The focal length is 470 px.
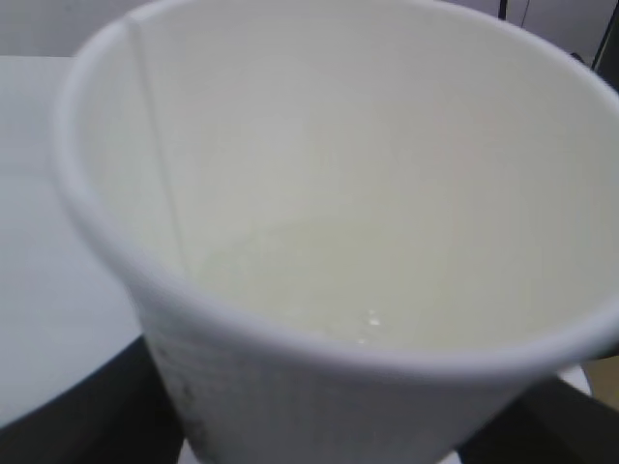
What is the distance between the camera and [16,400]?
0.692 feet

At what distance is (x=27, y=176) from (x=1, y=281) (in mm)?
110

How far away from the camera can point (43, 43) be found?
1.889ft

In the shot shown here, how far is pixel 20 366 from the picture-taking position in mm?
225

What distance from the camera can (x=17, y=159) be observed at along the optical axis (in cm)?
36.4

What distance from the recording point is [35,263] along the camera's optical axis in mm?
278

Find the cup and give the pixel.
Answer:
[339,193]

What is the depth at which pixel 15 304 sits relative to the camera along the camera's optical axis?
25.4 centimetres

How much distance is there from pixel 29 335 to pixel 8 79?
348 mm

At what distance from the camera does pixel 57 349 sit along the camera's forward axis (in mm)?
234

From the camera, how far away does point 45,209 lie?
319 millimetres

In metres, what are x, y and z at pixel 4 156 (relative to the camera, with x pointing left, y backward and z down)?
(0.233, -0.366, -0.046)

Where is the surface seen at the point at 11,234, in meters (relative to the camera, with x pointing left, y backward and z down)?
(0.184, -0.296, 0.011)
